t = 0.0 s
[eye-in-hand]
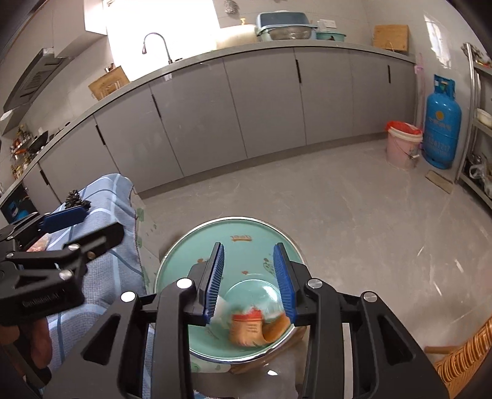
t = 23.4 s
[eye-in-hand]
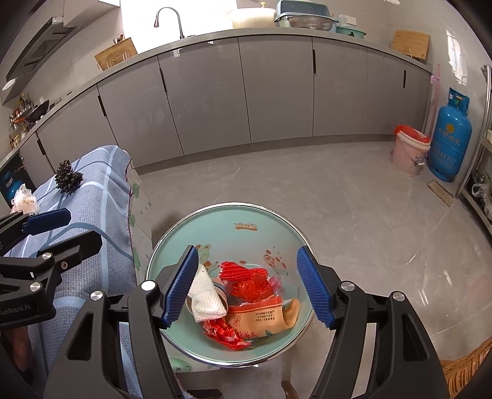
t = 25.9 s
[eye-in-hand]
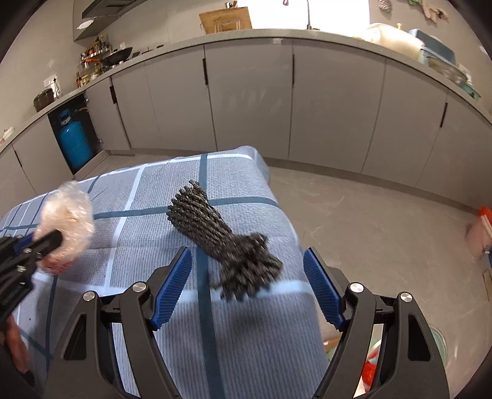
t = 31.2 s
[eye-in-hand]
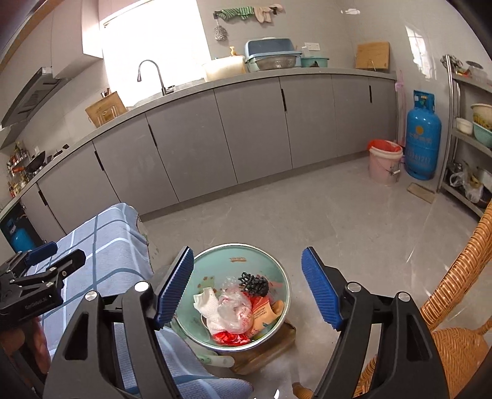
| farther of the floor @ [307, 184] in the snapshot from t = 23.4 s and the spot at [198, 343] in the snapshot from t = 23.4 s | the floor @ [307, 184] in the snapshot from t = 23.4 s |
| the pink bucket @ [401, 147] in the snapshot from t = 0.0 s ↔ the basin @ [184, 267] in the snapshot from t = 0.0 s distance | 122.0 cm |
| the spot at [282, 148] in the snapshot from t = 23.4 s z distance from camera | 117.2 cm |
